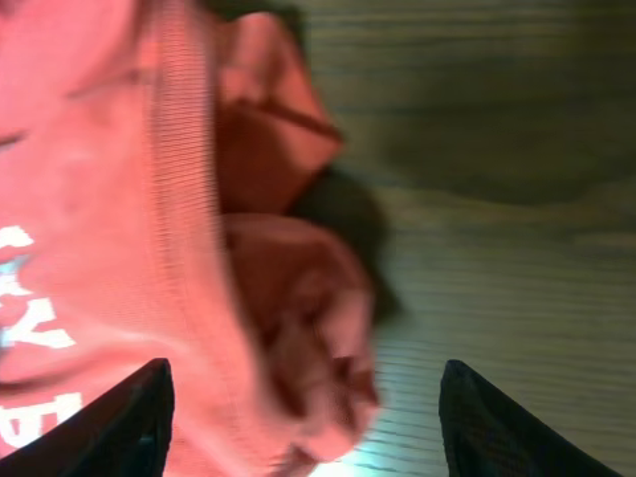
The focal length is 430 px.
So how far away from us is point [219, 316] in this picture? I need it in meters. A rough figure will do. Around 0.14 m.
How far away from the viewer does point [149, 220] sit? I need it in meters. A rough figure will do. That's 0.14 m.
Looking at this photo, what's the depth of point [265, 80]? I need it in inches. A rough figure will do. Approximately 6 in.
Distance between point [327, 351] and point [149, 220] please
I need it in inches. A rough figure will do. My estimate is 3 in.
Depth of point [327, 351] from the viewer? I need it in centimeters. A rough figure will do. I'd estimate 15 cm.
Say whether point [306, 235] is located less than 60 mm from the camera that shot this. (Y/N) N.
